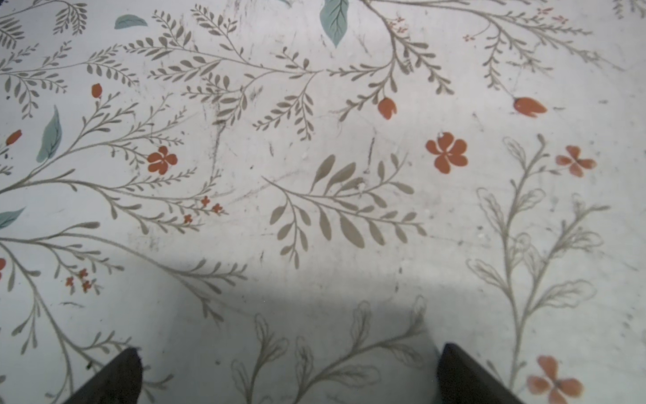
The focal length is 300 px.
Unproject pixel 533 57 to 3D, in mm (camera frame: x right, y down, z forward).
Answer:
(93, -61, 145)

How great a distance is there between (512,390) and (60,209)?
0.193 meters

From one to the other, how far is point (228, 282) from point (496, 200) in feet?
0.355

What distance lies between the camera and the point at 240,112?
0.465ft

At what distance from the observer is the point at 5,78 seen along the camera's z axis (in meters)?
0.158

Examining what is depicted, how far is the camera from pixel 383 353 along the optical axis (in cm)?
10.8

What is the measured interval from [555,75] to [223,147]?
15.0cm

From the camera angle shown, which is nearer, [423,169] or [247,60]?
[423,169]

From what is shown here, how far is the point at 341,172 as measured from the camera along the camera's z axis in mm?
130

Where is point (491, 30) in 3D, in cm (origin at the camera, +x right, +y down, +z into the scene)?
(7.9, -7.7, 15.2)

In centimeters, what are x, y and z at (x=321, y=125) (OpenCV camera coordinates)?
(-0.2, -3.3, 13.8)

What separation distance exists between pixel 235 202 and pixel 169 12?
0.420ft

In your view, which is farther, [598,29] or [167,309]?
[598,29]

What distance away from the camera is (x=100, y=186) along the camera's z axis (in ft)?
0.432

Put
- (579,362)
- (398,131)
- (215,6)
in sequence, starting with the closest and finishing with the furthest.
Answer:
(579,362) < (398,131) < (215,6)

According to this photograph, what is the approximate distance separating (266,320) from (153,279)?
5.0 centimetres

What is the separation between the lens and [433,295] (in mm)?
113

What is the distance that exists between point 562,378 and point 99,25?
0.272 m

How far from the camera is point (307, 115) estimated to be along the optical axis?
0.140 m

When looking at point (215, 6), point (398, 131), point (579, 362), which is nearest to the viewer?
point (579, 362)

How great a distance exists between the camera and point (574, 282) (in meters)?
0.114

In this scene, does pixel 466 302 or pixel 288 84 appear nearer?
pixel 466 302

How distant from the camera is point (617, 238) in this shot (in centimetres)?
11.9
